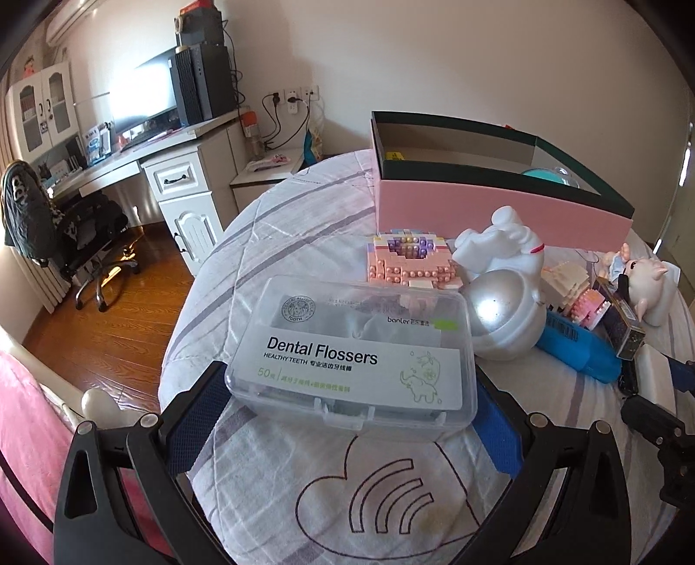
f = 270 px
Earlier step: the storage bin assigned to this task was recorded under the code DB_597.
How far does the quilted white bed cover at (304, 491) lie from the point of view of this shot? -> 0.079 m.
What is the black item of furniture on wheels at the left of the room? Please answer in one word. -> Chair
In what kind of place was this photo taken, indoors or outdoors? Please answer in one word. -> Indoors
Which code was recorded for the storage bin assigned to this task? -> The recorded storage bin code was DB_597.
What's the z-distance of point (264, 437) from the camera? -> 0.095 m.
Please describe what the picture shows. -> A gripper is positioned around a clear plastic case of dental flossers, with a pink box and assorted small items on a white cloth-covered surface and a desk with a monitor in the background.
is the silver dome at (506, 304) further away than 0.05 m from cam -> Yes.
